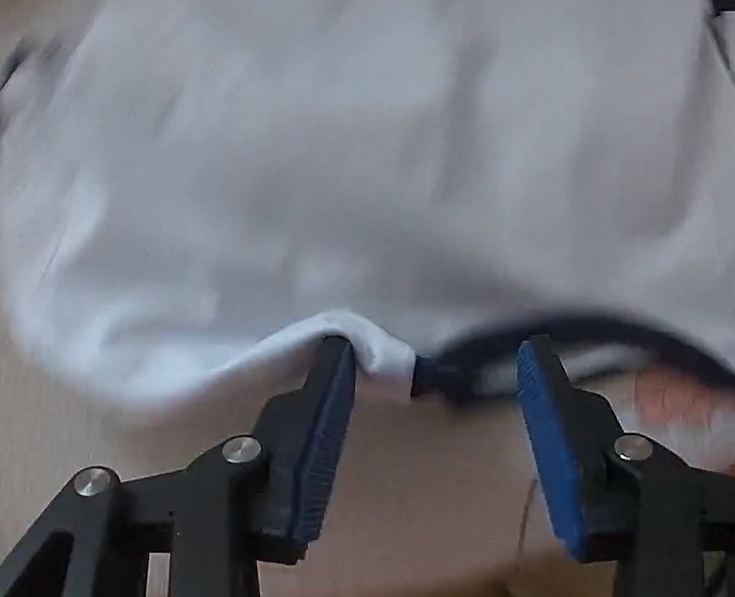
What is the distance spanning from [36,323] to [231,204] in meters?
0.10

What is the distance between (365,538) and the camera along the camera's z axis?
185mm

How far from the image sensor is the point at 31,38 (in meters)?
0.22

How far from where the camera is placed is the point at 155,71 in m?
0.21

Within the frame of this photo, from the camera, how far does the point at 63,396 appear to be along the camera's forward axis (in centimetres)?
18.7

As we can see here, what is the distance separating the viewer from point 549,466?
0.290 ft

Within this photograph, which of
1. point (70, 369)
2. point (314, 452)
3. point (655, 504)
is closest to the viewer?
point (655, 504)

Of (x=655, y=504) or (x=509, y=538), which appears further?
(x=509, y=538)

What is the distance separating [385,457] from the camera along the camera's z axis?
0.634 feet

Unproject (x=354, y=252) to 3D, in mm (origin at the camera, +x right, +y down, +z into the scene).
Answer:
(-5, -18, 200)

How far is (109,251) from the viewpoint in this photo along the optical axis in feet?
0.61

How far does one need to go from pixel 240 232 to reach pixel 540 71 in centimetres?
15.9

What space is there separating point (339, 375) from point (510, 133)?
153 millimetres

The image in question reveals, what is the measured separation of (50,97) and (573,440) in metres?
0.26

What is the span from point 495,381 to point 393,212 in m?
0.08

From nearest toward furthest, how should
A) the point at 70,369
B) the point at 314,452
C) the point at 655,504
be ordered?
the point at 655,504 < the point at 314,452 < the point at 70,369

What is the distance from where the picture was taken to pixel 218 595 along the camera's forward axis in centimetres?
5.5

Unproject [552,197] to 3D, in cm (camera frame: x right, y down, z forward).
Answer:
(7.9, -4.2, 20.8)

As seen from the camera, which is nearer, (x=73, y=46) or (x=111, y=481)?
(x=111, y=481)

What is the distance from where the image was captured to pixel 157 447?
187 millimetres

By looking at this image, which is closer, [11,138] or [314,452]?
[314,452]

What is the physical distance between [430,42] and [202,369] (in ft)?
0.56

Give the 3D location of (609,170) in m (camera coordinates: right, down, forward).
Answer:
(0.110, -0.057, 0.212)
